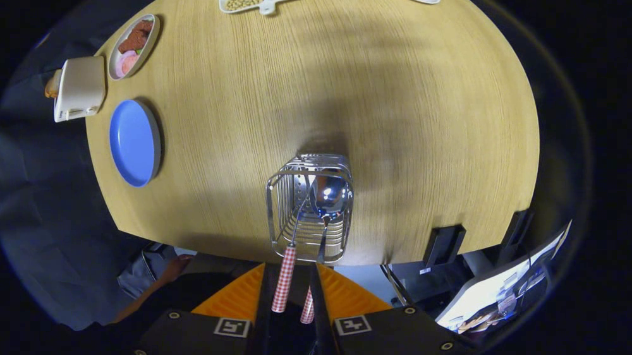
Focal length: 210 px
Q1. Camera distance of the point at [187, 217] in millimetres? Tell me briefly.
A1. The camera depth at the point at [187, 217] is 359 mm.

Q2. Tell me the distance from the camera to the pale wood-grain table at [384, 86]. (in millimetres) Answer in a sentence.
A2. The range from the camera to the pale wood-grain table at [384, 86] is 221 mm.

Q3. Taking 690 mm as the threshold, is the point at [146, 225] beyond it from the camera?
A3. No

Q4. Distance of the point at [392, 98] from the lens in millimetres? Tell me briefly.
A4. The depth of the point at [392, 98] is 225 mm.

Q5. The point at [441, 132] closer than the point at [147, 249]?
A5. Yes

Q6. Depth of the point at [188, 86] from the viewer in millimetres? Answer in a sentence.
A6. The z-distance from the camera to the point at [188, 86] is 259 mm.

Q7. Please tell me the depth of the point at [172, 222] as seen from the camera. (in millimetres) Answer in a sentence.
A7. The camera sees the point at [172, 222] at a depth of 379 mm.

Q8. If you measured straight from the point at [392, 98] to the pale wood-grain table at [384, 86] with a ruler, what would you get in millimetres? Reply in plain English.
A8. Straight-line distance, the point at [392, 98] to the pale wood-grain table at [384, 86]: 19 mm.

